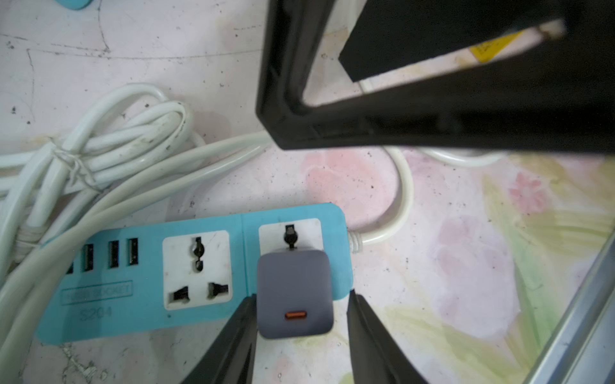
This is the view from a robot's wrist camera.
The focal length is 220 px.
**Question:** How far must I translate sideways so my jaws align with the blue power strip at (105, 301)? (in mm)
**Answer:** left: 98 mm

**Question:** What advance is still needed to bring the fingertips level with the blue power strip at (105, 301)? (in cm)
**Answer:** 0.9 cm

